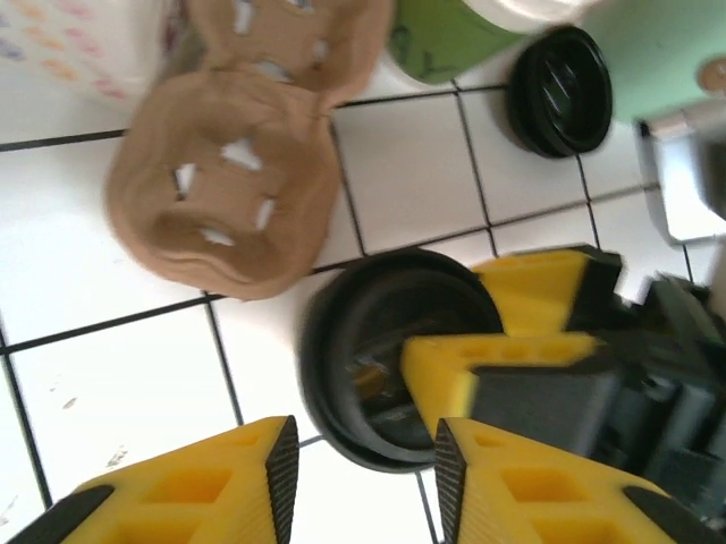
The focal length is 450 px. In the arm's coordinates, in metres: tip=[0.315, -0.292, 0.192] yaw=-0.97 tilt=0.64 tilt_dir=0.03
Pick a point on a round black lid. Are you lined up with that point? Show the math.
Round black lid: at (346, 328)
Where the gripper would land if lowered straight down: (247, 352)
Error right in the picture ≈ 0.017 m
Error up in the picture ≈ 0.020 m
Picture right, in the arm's axes = (cos(yaw), sin(yaw)) = (cos(-0.97), sin(-0.97)) = (0.565, -0.825)
Picture up, in the arm's axes = (-sin(yaw), cos(yaw)) = (0.825, 0.565)
Move = error right × picture right + error up × picture up = 0.017 × (0.565, -0.825) + 0.020 × (0.825, 0.565) = (0.026, -0.003) m
Target = tip + move = (0.315, -0.292) + (0.026, -0.003) = (0.341, -0.295) m
Length of the move = √(0.026² + (-0.003)²) = 0.026 m
Lined up (within 0.02 m)? 0.026 ≥ 0.02, so no
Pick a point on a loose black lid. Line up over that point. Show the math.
Loose black lid: at (562, 88)
Where the gripper would land if lowered straight down: (247, 352)
Error right in the picture ≈ 0.216 m
Error up in the picture ≈ 0.186 m
Picture right, in the arm's axes = (cos(yaw), sin(yaw)) = (cos(-0.97), sin(-0.97)) = (0.565, -0.825)
Picture up, in the arm's axes = (-sin(yaw), cos(yaw)) = (0.825, 0.565)
Move = error right × picture right + error up × picture up = 0.216 × (0.565, -0.825) + 0.186 × (0.825, 0.565) = (0.275, -0.073) m
Target = tip + move = (0.315, -0.292) + (0.275, -0.073) = (0.590, -0.365) m
Length of the move = √(0.275² + (-0.073)²) = 0.285 m
Lined up before the move (within 0.02 m)? 0.285 ≥ 0.02, so no
